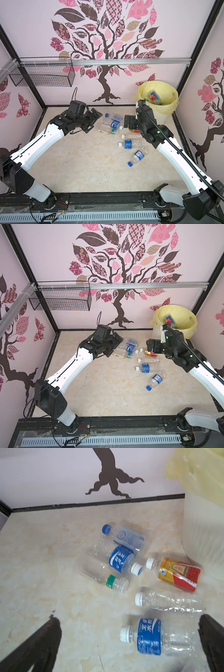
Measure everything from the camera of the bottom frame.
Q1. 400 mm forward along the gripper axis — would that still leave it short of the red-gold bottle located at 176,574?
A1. no

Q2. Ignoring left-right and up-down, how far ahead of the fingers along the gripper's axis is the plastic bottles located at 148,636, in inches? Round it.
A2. roughly 5 in

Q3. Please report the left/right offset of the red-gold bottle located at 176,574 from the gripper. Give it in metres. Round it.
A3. right 0.12 m

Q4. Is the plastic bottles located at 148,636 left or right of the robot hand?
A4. right

